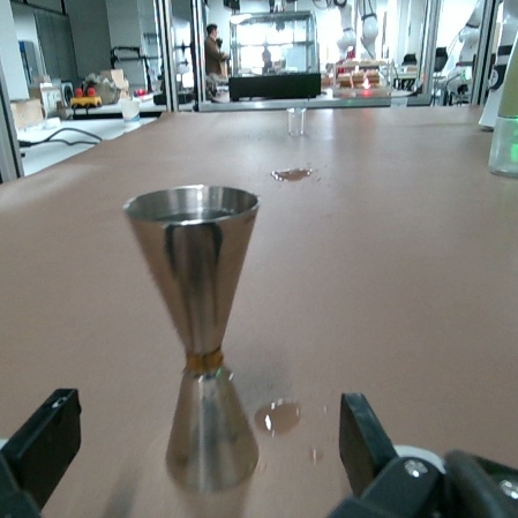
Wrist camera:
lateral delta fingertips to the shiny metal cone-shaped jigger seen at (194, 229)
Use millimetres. left: 3
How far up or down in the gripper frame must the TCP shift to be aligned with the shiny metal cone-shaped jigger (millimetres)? up: 70
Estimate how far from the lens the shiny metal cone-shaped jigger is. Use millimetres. 137
